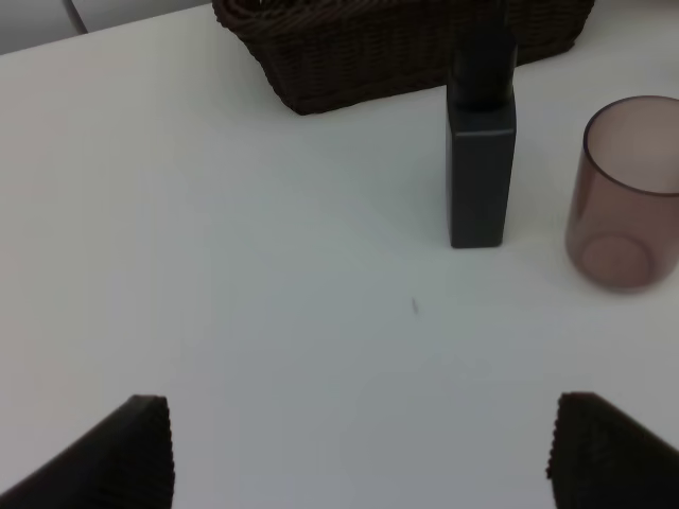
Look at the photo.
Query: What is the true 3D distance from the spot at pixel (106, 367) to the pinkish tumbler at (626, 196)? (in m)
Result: Roughly 0.313 meters
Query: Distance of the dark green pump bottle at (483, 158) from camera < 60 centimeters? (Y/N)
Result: Y
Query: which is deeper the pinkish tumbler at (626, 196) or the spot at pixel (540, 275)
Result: The spot at pixel (540, 275)
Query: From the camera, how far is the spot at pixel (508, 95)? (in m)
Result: Roughly 0.349 meters
